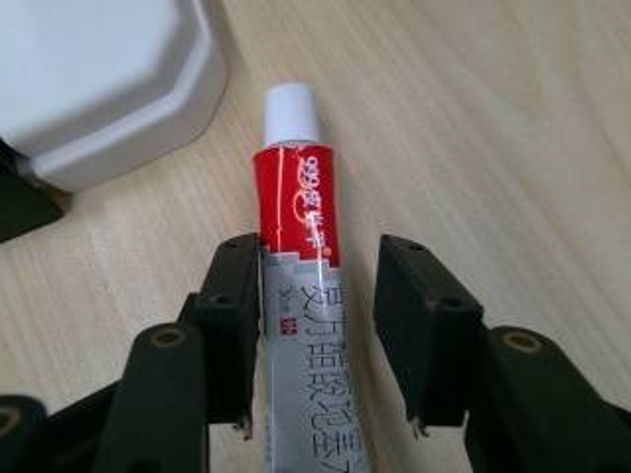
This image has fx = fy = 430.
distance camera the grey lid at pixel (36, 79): From the lens, the grey lid at pixel (36, 79) is about 3.7 inches away.
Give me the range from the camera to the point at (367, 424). In this image, the depth of the point at (367, 424) is roughly 4.5 inches.
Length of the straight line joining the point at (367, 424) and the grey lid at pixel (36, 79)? The segment joining the point at (367, 424) and the grey lid at pixel (36, 79) has a length of 4.7 inches.
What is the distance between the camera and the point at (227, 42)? As far as I can tell, the point at (227, 42) is 5.1 inches from the camera.
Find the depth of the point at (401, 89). Relative to the camera, the point at (401, 89) sits at a depth of 5.1 inches.
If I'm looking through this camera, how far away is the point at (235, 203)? The z-distance from the camera to the point at (235, 203) is 4.8 inches.
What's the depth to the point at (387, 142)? From where the picture was taken, the point at (387, 142) is about 5.0 inches away.
